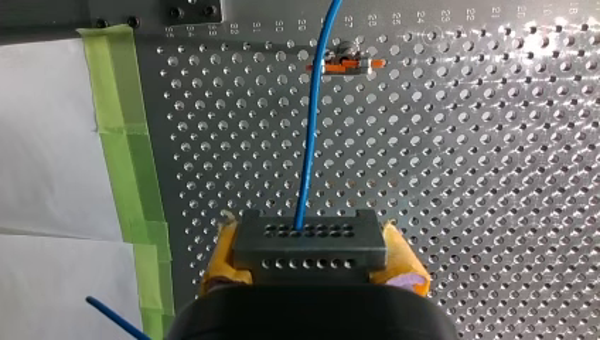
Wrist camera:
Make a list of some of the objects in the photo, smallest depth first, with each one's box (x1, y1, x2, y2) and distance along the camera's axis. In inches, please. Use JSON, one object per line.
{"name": "orange connector clip", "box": [306, 60, 385, 74], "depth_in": 8.7}
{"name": "green tape", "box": [78, 26, 174, 339], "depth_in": 15.6}
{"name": "white paper sheet", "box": [0, 40, 122, 241], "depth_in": 17.5}
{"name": "white paper sheet", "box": [0, 235, 142, 340], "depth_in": 19.6}

